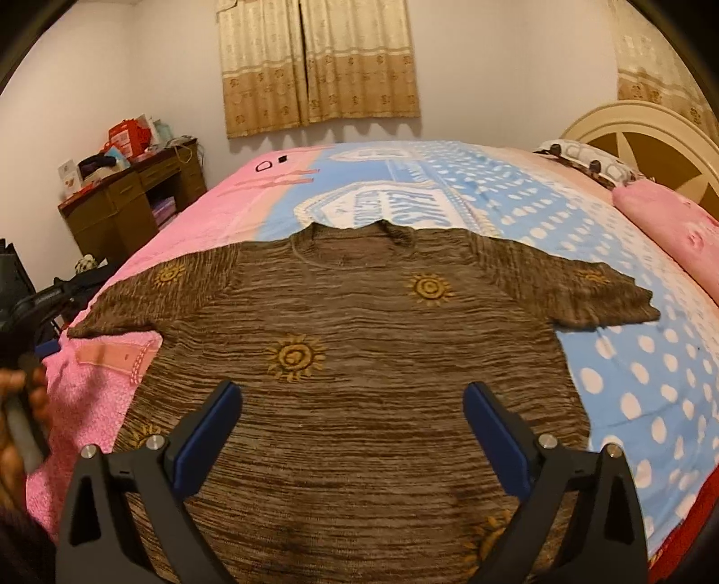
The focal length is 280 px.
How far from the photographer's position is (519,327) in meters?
0.21

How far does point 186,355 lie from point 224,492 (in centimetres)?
13.5

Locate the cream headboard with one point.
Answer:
(637,134)

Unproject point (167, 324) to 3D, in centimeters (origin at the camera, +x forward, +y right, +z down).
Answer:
(25.3, -20.0, 1.8)

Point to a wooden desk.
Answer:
(134, 203)

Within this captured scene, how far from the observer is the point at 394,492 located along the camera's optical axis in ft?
0.45

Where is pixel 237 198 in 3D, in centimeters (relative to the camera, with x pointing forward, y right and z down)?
(57.6, -26.8, -25.7)

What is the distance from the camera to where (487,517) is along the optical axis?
0.374ft

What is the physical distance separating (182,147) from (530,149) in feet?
8.90

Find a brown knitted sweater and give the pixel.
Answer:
(361, 358)

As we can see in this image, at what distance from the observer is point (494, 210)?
42.8 centimetres

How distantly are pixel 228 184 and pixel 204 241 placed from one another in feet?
1.50

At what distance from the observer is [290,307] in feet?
0.86

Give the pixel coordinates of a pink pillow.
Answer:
[669,220]

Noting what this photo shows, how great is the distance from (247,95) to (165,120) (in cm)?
82.3

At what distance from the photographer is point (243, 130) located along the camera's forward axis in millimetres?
1656

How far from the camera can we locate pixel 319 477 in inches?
5.82

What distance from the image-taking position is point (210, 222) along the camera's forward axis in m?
0.47

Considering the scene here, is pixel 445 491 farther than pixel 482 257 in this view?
No

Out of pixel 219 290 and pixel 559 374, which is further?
pixel 219 290

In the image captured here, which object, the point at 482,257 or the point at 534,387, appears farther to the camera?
the point at 482,257
